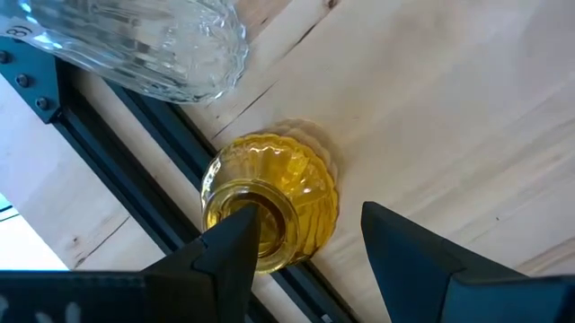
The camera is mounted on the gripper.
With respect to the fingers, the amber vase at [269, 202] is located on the left.
